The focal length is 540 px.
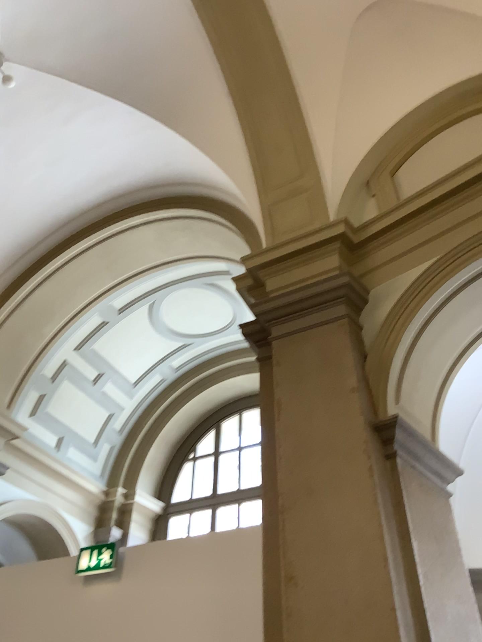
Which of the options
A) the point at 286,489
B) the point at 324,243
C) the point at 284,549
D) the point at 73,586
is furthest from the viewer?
the point at 73,586

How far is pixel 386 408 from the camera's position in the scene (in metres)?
3.22

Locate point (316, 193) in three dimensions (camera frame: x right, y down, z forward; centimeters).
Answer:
(59, -101, 427)

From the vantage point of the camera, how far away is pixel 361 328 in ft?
11.5

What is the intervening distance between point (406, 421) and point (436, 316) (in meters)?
0.73

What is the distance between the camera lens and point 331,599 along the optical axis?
2.49 m

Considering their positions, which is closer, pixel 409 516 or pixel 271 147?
pixel 409 516

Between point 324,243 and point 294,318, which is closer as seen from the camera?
point 294,318

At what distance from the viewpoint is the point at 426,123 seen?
4172 mm

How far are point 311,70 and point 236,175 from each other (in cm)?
105

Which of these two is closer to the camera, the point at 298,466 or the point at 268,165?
the point at 298,466

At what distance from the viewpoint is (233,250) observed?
4789 mm

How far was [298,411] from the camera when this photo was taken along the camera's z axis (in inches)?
127

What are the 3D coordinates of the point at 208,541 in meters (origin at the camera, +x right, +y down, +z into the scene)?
(-0.25, 1.67, 4.02)

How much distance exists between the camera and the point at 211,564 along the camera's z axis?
154 inches

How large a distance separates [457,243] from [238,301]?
182cm

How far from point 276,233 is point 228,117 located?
1.17 meters

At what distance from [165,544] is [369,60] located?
165 inches

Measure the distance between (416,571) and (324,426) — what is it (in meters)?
0.86

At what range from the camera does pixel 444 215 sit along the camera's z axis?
3568 mm

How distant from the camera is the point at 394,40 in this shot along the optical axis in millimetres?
4207

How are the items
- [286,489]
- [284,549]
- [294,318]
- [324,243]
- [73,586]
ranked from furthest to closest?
[73,586]
[324,243]
[294,318]
[286,489]
[284,549]

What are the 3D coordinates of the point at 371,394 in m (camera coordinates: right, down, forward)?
(0.77, 0.44, 3.20)
